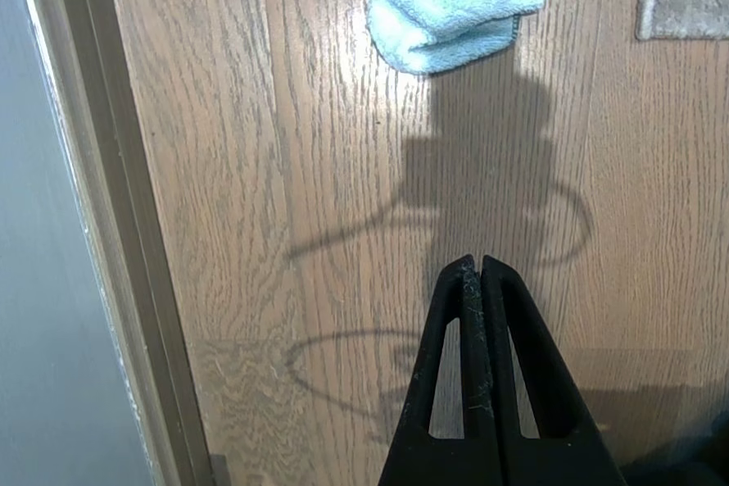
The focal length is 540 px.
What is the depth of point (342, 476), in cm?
59.3
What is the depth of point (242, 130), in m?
0.440
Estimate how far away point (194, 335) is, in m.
0.523
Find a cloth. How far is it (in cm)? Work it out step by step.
Location: (445, 29)
Edges: (371, 37), (515, 37)
Size in pixels = 515 − 371 = 144 px
Physical size ≈ 10.7 cm
Distance from the camera = focal length × physical size / size in pixels = 540 × 10.7 / 144 = 40.1 cm
